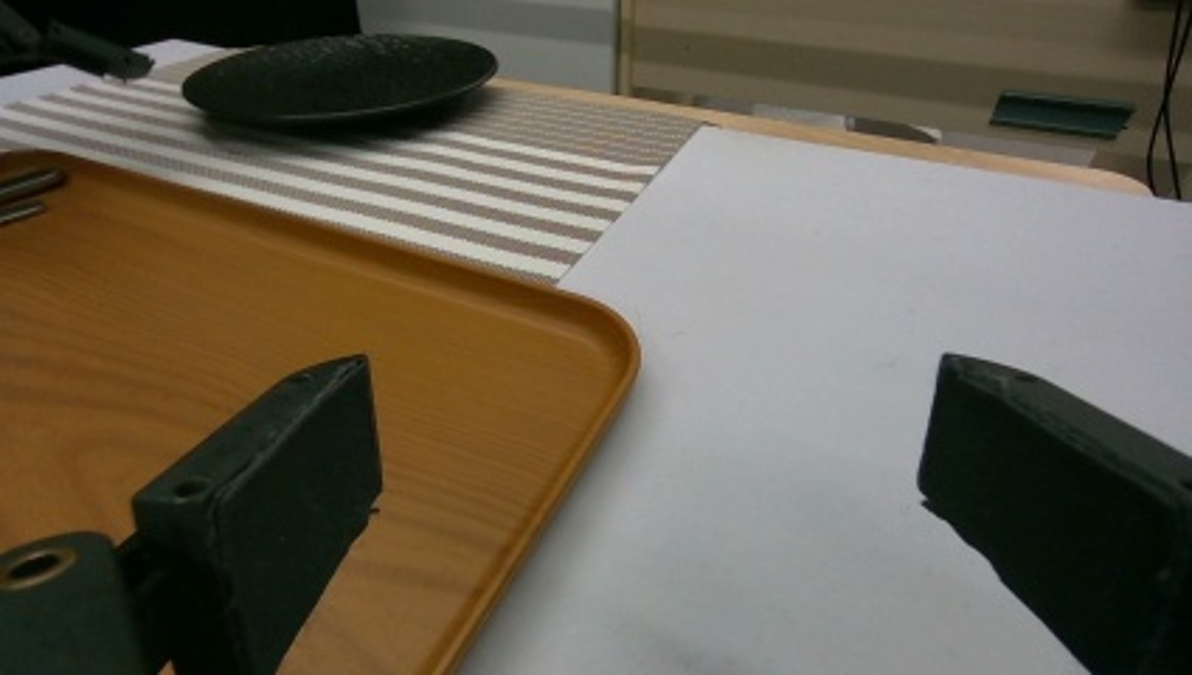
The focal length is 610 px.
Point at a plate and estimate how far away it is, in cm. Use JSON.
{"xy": [350, 77], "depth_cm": 45.2}
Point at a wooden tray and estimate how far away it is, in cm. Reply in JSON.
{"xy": [181, 293], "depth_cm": 24.0}
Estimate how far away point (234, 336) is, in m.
0.22
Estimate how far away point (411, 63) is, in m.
0.47
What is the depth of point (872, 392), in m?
0.20
